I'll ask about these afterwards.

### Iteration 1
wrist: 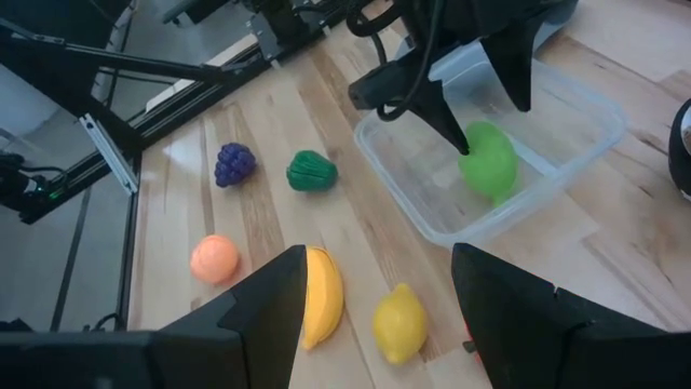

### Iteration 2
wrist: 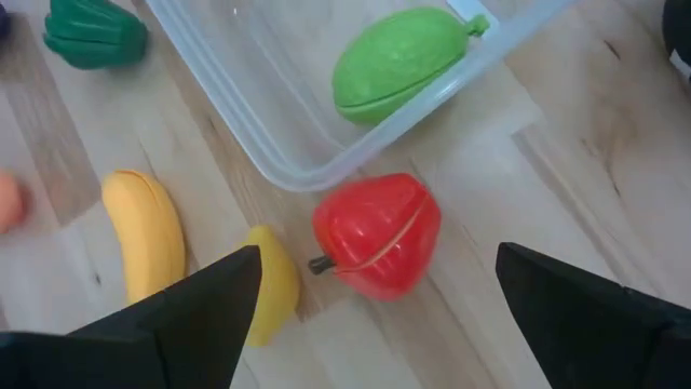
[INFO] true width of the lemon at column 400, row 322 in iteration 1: 5 cm
